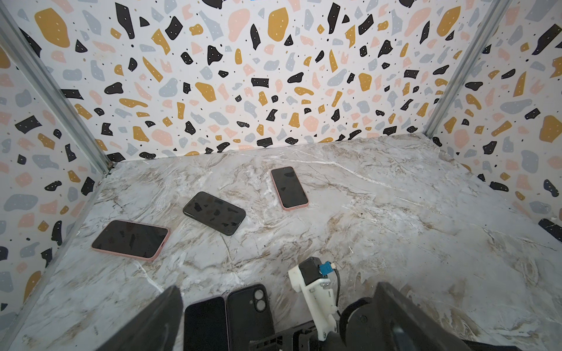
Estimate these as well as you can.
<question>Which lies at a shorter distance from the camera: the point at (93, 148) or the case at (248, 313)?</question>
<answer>case at (248, 313)</answer>
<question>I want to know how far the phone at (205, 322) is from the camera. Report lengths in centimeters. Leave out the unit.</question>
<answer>34.0</answer>
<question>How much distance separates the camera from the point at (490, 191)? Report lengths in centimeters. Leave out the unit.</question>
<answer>56.5</answer>
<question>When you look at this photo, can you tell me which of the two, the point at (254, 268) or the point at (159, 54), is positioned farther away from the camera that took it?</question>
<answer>point at (159, 54)</answer>
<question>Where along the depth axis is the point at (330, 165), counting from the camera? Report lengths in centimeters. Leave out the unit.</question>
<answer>63.3</answer>
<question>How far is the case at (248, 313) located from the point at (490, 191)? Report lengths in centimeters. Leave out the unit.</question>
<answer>72.4</answer>
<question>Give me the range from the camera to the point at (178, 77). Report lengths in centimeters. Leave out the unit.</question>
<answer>54.0</answer>
